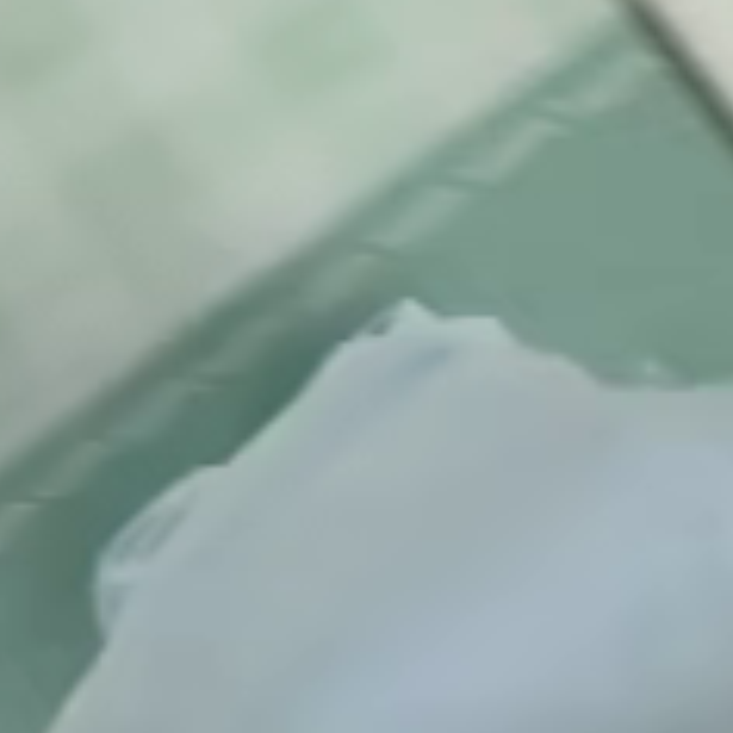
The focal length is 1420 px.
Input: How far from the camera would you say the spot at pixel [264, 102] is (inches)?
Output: 21.0 in
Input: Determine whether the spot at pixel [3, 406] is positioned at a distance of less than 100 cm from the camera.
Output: Yep
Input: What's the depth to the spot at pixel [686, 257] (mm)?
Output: 492 mm
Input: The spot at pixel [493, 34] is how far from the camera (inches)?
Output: 20.6 in
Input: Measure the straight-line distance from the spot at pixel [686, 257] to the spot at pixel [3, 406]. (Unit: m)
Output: 0.247 m
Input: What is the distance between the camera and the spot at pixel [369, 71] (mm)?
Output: 528 mm
